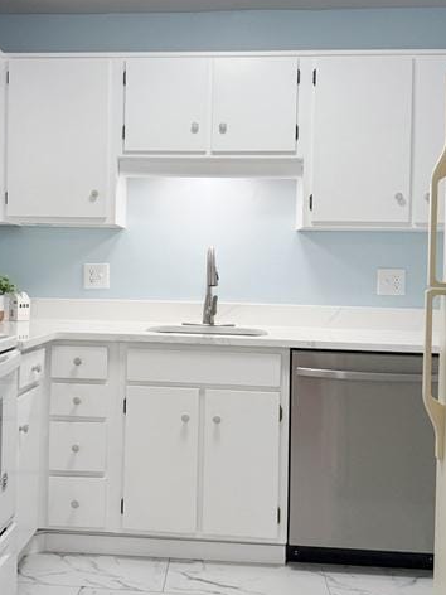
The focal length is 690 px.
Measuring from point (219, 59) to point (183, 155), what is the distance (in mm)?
450

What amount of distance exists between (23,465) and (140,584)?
621mm

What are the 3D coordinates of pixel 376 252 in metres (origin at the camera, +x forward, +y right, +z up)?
(3.35, 0.72, 0.21)

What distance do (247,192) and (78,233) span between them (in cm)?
85

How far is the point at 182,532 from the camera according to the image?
2.83 m

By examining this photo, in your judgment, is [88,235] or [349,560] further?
[88,235]

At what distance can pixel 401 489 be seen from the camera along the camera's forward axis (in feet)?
9.12

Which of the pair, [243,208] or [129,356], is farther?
[243,208]

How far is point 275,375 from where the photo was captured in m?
2.80

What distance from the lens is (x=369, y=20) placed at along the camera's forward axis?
3319mm

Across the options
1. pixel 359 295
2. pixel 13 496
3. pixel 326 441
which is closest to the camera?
pixel 13 496

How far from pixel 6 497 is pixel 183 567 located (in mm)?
892

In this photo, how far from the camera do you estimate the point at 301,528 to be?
111 inches

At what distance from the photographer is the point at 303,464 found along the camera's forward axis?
110 inches

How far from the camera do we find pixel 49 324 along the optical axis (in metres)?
3.08

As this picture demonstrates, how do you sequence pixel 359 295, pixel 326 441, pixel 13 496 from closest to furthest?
pixel 13 496, pixel 326 441, pixel 359 295

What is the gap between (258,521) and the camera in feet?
9.24

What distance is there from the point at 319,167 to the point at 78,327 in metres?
1.26

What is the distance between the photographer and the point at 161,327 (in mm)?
3201

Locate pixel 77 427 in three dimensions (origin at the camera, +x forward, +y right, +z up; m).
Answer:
(2.83, -0.60, -0.53)

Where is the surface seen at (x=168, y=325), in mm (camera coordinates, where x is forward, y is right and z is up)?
(3252, -259, -132)

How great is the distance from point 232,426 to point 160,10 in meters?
2.00

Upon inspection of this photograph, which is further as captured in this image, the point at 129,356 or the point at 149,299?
the point at 149,299
